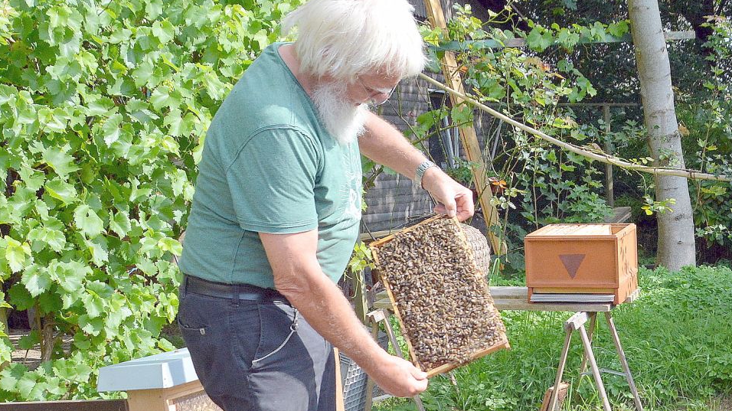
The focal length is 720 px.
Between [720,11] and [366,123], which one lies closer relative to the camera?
[366,123]

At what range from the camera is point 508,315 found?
568 cm

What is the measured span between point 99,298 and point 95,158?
1.89ft

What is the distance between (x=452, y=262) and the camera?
269cm

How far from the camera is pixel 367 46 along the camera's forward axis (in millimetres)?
1786

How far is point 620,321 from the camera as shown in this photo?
5.55 m

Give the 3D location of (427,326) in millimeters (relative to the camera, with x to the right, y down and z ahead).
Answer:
(216, 425, 2533)

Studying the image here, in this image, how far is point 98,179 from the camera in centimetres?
302

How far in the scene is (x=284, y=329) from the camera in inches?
77.4

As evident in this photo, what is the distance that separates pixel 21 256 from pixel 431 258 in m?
1.55

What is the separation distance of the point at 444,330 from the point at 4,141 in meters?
1.87

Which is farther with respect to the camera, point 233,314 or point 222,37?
point 222,37

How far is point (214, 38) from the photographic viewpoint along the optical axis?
321cm

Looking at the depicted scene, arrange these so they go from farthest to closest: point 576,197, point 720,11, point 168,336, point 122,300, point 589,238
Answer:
point 720,11, point 576,197, point 168,336, point 589,238, point 122,300

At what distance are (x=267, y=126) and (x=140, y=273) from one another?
1.74 meters

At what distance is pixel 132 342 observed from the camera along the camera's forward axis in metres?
3.07

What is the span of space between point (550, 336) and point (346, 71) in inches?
142

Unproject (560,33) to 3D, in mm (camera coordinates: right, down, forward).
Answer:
(1586, -1402, 5865)

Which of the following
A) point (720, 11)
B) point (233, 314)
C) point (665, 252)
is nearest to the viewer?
point (233, 314)

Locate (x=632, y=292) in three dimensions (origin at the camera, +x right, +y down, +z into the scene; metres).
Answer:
(1.63, 0.53, 4.40)

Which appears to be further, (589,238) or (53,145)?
(589,238)

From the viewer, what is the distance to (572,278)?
13.4 ft

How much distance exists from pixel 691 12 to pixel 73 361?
11051 mm
